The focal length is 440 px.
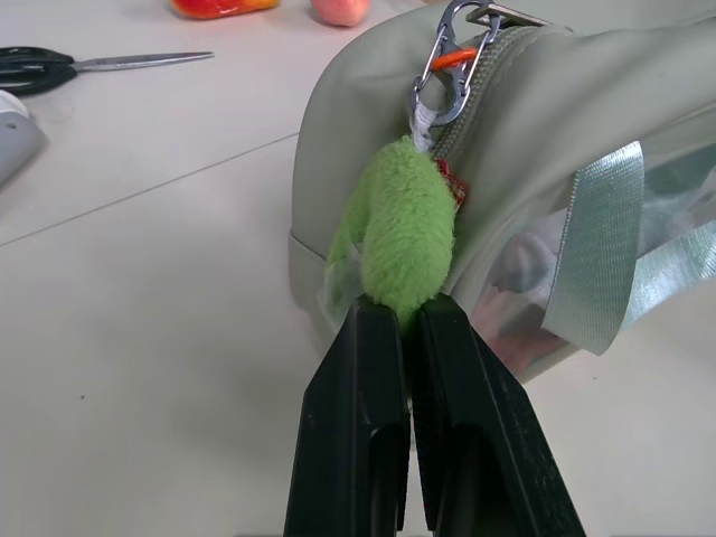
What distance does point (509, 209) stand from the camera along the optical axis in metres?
0.10

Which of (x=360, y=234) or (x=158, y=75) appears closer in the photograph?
(x=360, y=234)

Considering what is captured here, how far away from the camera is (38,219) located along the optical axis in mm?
246

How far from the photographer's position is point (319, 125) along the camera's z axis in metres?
0.13

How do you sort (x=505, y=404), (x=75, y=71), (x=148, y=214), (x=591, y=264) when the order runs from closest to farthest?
(x=505, y=404) → (x=591, y=264) → (x=148, y=214) → (x=75, y=71)

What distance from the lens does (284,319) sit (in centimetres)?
22.3

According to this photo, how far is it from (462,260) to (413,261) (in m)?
0.03

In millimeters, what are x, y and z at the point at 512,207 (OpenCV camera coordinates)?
(35, -14, 98)

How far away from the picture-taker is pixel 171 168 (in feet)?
0.93

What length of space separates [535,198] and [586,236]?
2.3 centimetres

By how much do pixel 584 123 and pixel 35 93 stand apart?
36.9 cm

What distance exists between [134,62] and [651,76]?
375mm

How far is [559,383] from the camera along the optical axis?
217 mm

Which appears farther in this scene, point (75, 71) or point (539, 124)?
point (75, 71)

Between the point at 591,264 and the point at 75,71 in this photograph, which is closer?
the point at 591,264

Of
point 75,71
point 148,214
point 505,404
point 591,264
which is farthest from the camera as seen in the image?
point 75,71

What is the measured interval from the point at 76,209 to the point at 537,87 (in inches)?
10.08

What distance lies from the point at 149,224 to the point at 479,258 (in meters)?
0.21

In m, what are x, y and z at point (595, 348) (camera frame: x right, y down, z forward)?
(0.075, 0.025, 0.138)

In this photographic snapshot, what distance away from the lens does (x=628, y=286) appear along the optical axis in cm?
12.1

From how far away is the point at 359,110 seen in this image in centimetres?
12.5

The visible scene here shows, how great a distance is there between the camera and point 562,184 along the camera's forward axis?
101 millimetres

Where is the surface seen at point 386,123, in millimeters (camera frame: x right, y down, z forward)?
(8, -40, 119)
